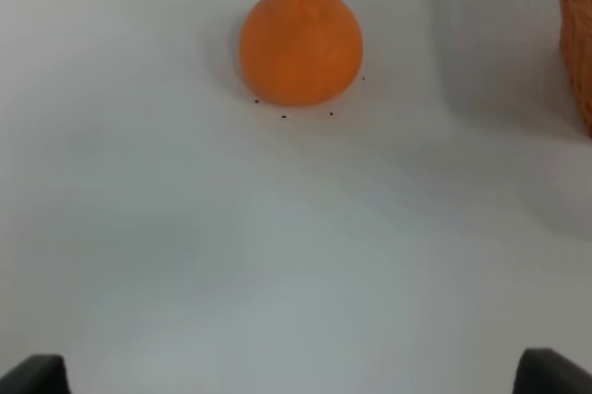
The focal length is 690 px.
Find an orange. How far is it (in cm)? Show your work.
Position in the image: (301, 40)
Edge pixels: (252, 90), (346, 5)
Apparent span = √((346 - 252)² + (90 - 5)²) = 127 px
Actual span ≈ 8.4 cm
Distance from the camera = focal length × actual span / apparent span = 690 × 8.4 / 127 = 45.6 cm
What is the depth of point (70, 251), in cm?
42.2
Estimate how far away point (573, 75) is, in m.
0.496
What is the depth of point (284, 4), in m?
0.440
